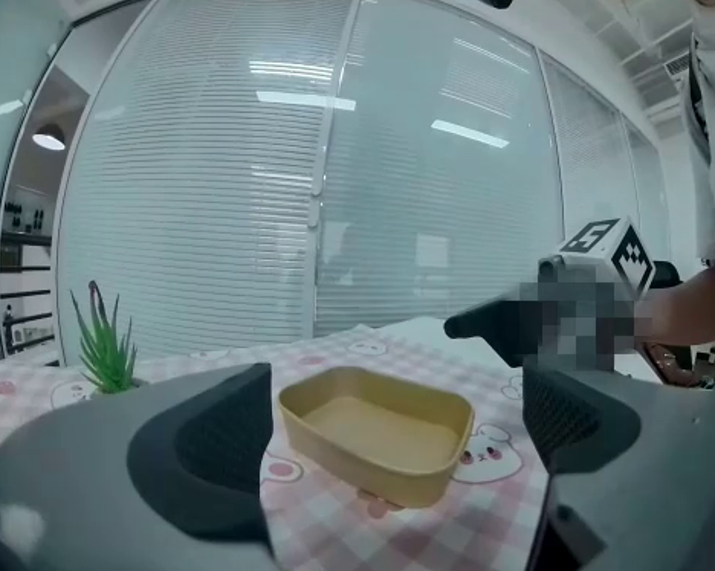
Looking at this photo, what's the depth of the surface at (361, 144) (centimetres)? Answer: The depth is 67.8 centimetres.
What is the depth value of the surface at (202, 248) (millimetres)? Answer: The surface at (202, 248) sits about 674 millimetres away.
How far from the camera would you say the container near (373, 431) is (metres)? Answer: Its depth is about 0.220 metres.
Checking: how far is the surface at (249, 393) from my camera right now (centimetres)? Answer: I'd estimate 7.5 centimetres.
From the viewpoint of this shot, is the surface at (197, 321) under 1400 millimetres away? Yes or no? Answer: yes
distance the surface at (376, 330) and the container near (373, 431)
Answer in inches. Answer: Roughly 14.1 inches.
